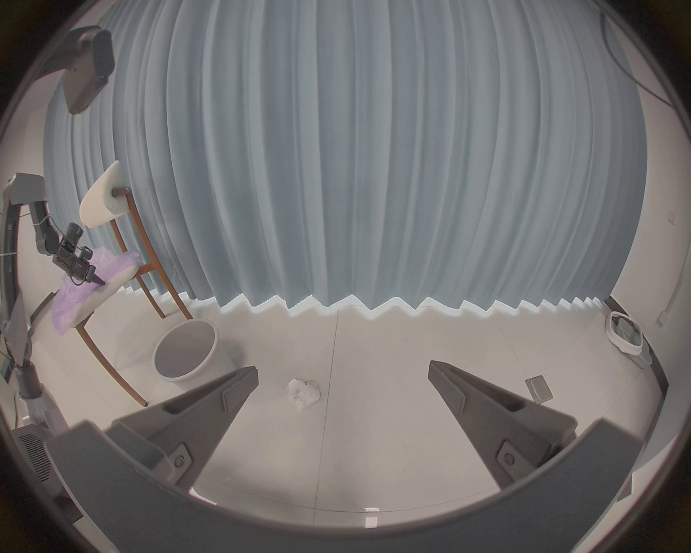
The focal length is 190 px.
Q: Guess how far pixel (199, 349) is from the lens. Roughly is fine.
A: Approx. 21 inches.
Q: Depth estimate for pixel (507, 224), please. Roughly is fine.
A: Approx. 22 inches.
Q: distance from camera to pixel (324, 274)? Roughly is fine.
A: Approx. 30 inches.
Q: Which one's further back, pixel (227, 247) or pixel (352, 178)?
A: Pixel (227, 247).
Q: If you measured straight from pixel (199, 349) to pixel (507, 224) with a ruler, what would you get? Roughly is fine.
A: Approx. 49 inches.
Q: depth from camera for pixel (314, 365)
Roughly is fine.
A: Approx. 25 inches.
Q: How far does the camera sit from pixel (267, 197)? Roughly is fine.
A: Approx. 23 inches.
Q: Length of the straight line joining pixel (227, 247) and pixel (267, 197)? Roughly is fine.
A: Approx. 15 inches.
